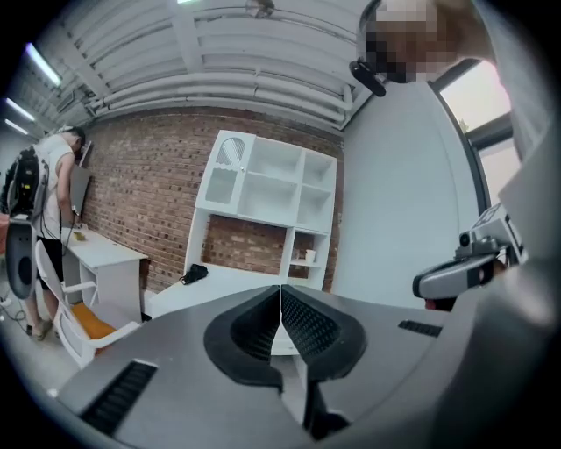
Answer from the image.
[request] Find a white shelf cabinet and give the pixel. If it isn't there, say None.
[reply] (272, 189)
